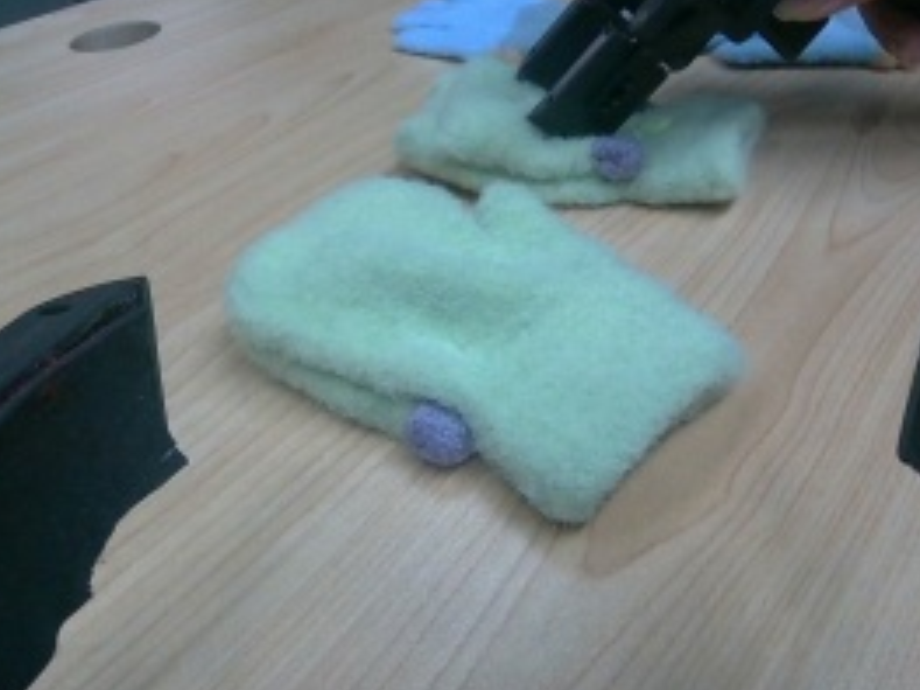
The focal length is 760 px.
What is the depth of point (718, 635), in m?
0.131
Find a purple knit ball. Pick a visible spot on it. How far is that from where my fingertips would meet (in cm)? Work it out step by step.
Where the fingertips would meet: at (526, 334), depth ~ 11.4 cm
Purple knit ball: at (439, 432), depth ~ 15.8 cm
Forward = object depth - fingertip depth = 15.8 - 11.4 = 4.4 cm
Right of the fingertips ~ -1.4 cm
Down from the fingertips ~ 2.3 cm
Straight-line distance = sqrt(forward**2 + right**2 + down**2) = sqrt(4.4**2 + (-1.4)**2 + 2.3**2) = 5.2 cm
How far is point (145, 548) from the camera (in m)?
0.153
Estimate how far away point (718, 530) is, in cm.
14.7
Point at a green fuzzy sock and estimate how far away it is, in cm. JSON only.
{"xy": [463, 327], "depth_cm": 17.1}
